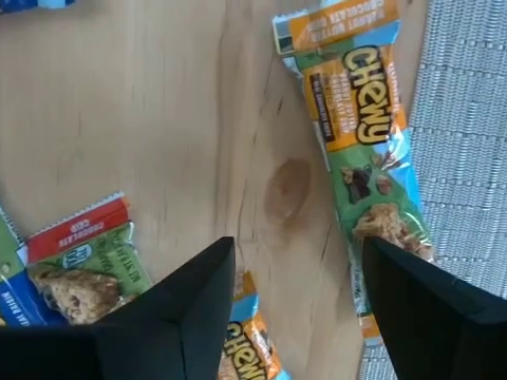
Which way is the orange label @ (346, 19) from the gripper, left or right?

right

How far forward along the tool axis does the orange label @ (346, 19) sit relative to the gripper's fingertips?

1.3 inches

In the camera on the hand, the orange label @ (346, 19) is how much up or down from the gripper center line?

2.7 inches up

